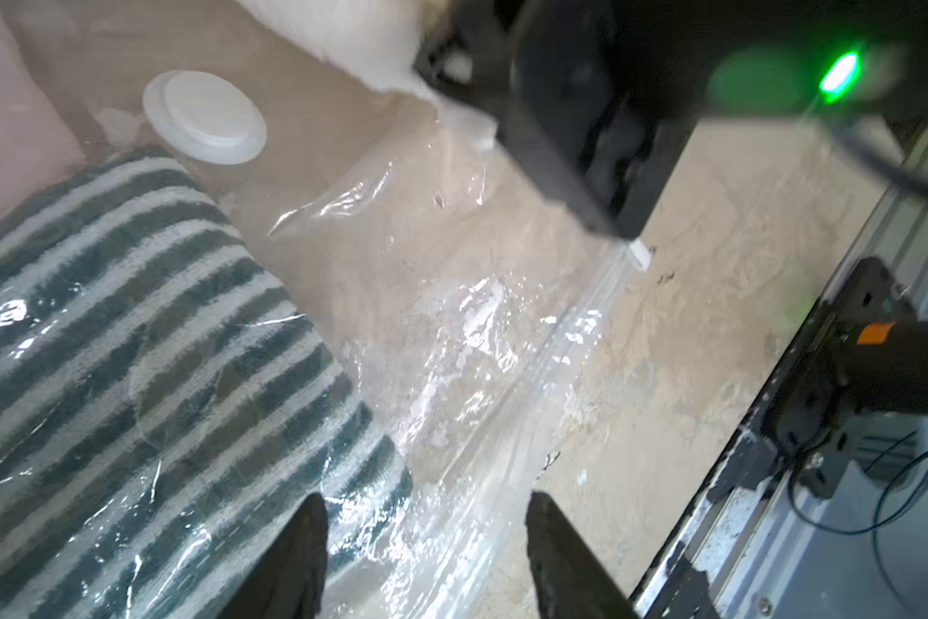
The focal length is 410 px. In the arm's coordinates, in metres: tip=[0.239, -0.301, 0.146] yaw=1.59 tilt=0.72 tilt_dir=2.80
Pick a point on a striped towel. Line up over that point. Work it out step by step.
Striped towel: pixel (71, 335)
Going straight down, the gripper lands at: (372, 448)
Error right in the image ≈ -0.111 m
Error up in the image ≈ 0.043 m
Image right, in the arm's axes = (cos(yaw), sin(yaw)) = (cos(1.59), sin(1.59)) = (-0.019, 1.000)
Image up, in the arm's axes = (-sin(yaw), cos(yaw)) = (-1.000, -0.019)
Move = error right × image right + error up × image up = -0.111 × (-0.019, 1.000) + 0.043 × (-1.000, -0.019) = (-0.041, -0.112) m
Target = tip + move = (0.239, -0.301) + (-0.041, -0.112) = (0.198, -0.413) m
Length of the move = √((-0.041)² + (-0.112)²) = 0.119 m
Lined up already (within 0.02 m)? 0.119 ≥ 0.02, so no
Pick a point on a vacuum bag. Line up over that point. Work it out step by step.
Vacuum bag: pixel (454, 335)
Going straight down, the gripper lands at: (372, 448)
Error right in the image ≈ 0.053 m
Error up in the image ≈ 0.050 m
Image right, in the arm's axes = (cos(yaw), sin(yaw)) = (cos(1.59), sin(1.59)) = (-0.019, 1.000)
Image up, in the arm's axes = (-sin(yaw), cos(yaw)) = (-1.000, -0.019)
Move = error right × image right + error up × image up = 0.053 × (-0.019, 1.000) + 0.050 × (-1.000, -0.019) = (-0.051, 0.052) m
Target = tip + move = (0.239, -0.301) + (-0.051, 0.052) = (0.188, -0.249) m
Length of the move = √((-0.051)² + 0.052²) = 0.073 m
Lined up already (within 0.02 m)? 0.073 ≥ 0.02, so no
